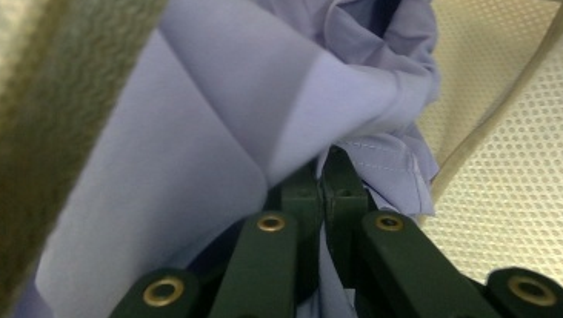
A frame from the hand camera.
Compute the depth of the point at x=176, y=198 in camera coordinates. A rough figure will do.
3 inches
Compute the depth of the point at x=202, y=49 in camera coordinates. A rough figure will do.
3 inches
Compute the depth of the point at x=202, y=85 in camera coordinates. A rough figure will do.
3 inches
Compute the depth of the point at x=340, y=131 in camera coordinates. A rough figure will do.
4 inches
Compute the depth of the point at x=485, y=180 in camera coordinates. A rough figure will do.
6 inches
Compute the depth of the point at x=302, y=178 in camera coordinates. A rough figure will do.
3 inches
